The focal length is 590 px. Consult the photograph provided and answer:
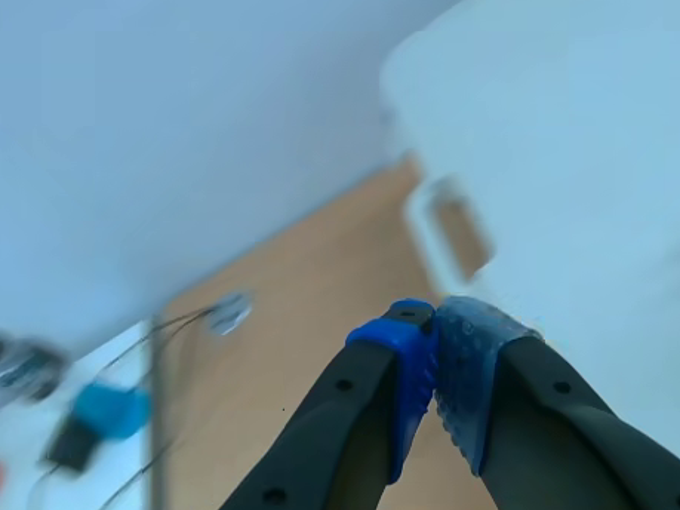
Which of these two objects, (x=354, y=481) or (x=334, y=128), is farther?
(x=334, y=128)

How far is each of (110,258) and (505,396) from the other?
2.940ft

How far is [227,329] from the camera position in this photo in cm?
79.7

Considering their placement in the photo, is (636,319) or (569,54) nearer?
(636,319)

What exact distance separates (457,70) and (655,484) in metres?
0.479

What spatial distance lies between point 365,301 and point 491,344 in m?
0.601

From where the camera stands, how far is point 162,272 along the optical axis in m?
0.955

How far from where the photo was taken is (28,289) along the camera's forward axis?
0.915 meters

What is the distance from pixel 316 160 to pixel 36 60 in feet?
1.201

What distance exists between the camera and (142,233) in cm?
89.5

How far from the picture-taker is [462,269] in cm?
39.7

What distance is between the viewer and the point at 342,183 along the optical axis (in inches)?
36.04

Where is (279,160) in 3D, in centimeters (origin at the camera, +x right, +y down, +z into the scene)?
(-8.6, -13.5, 86.7)

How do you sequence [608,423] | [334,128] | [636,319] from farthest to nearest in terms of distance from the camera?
[334,128] > [636,319] > [608,423]

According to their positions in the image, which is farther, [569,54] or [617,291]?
[569,54]

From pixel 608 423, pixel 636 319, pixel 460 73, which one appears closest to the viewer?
pixel 608 423

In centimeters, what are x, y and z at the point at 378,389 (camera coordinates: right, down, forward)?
(0.6, 2.2, 9.4)

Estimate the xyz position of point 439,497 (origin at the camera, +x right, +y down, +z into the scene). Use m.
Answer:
(0.091, 0.223, 0.514)

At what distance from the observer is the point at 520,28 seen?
49.4 cm

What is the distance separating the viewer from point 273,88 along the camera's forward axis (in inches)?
31.13

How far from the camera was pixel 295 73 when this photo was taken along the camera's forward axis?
0.783 meters

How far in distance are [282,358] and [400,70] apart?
0.367 meters

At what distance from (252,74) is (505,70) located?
1.287 feet
